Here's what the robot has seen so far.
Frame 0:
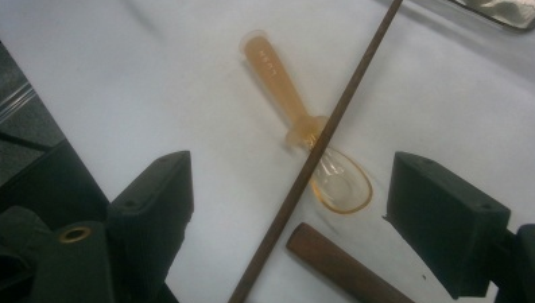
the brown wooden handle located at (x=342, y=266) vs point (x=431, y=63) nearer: The brown wooden handle located at (x=342, y=266)
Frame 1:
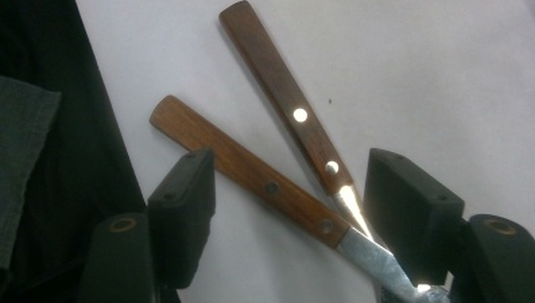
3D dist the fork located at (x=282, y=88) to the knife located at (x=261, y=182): 4.3 cm
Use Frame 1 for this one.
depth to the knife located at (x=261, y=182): 12.6 cm
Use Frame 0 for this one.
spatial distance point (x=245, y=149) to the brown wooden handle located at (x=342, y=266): 8.4 cm
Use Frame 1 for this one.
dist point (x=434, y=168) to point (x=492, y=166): 2.9 cm
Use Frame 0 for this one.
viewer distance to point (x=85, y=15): 24.4 cm
